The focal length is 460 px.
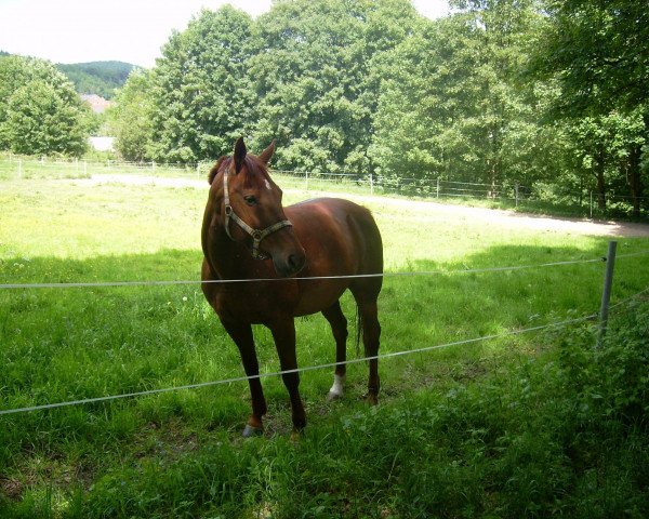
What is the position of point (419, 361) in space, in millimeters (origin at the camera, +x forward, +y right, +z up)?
(5297, 1095, -1182)

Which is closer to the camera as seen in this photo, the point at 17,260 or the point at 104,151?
the point at 17,260

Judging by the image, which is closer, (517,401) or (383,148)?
(517,401)

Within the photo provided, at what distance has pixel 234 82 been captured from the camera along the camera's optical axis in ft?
150

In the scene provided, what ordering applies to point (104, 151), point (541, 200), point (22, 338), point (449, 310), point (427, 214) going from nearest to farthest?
point (22, 338) < point (449, 310) < point (427, 214) < point (541, 200) < point (104, 151)

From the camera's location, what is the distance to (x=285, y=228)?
3.08 metres

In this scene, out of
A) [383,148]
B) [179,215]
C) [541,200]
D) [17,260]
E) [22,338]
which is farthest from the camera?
[383,148]

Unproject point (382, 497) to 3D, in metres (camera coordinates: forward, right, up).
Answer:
(2.80, 0.35, -1.46)

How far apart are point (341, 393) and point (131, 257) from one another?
22.2 feet

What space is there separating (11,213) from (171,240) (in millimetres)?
6278

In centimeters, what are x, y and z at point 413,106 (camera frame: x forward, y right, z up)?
(3272, 638, 1094)

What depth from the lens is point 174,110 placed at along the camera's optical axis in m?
47.6

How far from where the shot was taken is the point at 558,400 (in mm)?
3529

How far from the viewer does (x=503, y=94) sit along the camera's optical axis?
2462 centimetres

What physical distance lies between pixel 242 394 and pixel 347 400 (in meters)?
1.02

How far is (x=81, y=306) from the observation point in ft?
20.3

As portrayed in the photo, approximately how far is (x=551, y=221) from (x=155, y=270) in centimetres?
1800

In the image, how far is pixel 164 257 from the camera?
980cm

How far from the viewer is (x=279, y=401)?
438cm

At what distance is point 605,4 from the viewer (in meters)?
8.63

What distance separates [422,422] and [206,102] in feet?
157

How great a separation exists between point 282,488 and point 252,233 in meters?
1.61
